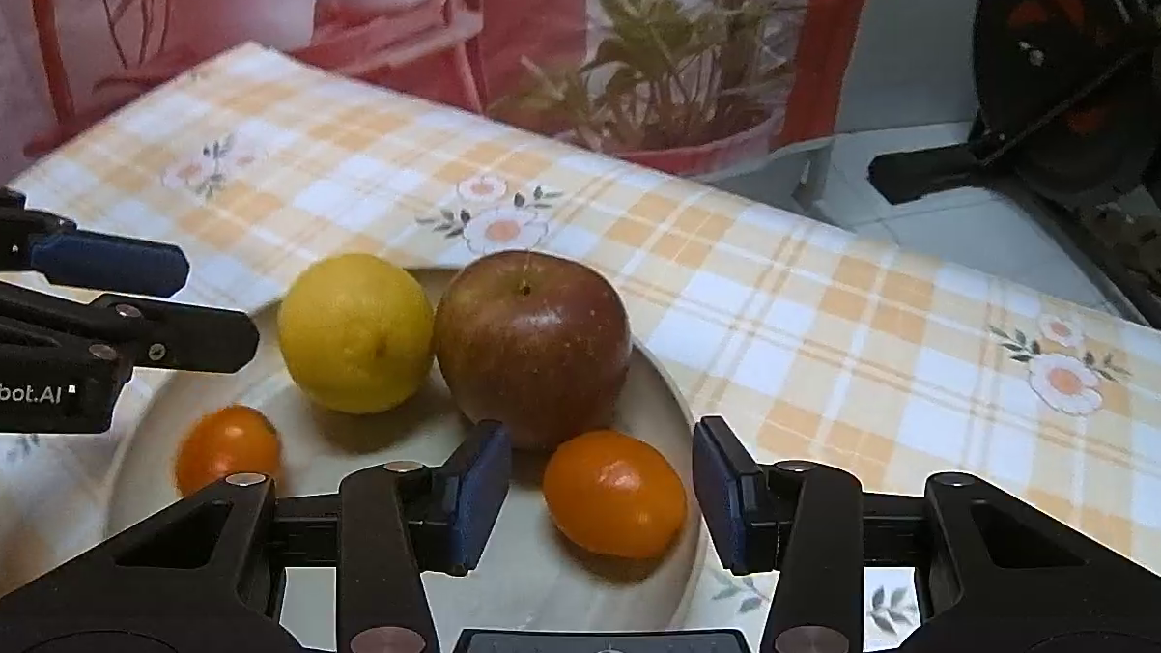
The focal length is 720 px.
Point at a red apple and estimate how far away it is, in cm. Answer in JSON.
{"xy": [529, 328], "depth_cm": 21.3}
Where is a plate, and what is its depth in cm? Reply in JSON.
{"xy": [535, 581], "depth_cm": 20.4}
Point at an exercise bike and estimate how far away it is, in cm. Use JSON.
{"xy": [1093, 10], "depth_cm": 88.0}
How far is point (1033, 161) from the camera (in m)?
1.12
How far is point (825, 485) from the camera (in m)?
0.09
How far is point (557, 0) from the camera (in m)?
0.70
